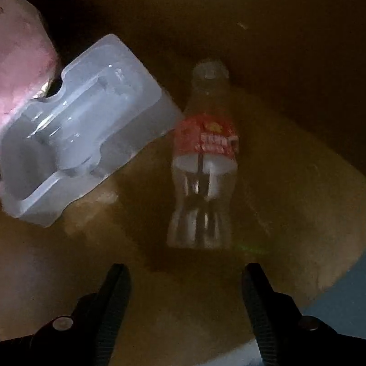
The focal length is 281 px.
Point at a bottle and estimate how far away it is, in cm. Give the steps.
Pixel: (205, 157)
Endpoints: (172, 152), (237, 156)
Size in the image = sqrt((237 - 172)^2 + (156 - 152)^2) = 65 px
Actual size: about 3.0 cm
Distance = focal length * actual size / size in the image = 281 * 3.0 / 65 = 13.0 cm
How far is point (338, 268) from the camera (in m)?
0.12
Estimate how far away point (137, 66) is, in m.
0.14
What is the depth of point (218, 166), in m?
0.12
